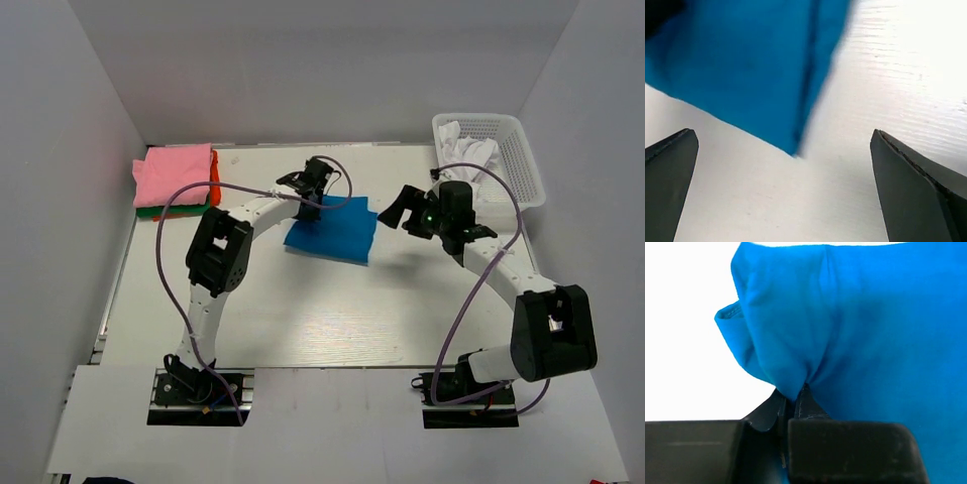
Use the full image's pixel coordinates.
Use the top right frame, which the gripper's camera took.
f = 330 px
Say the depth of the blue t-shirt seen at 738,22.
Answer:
0.300 m.
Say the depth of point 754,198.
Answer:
0.337 m.
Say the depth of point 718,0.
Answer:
0.311 m.
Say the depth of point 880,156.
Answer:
0.139 m.
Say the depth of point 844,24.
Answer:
0.269 m.
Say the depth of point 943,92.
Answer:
0.230 m.
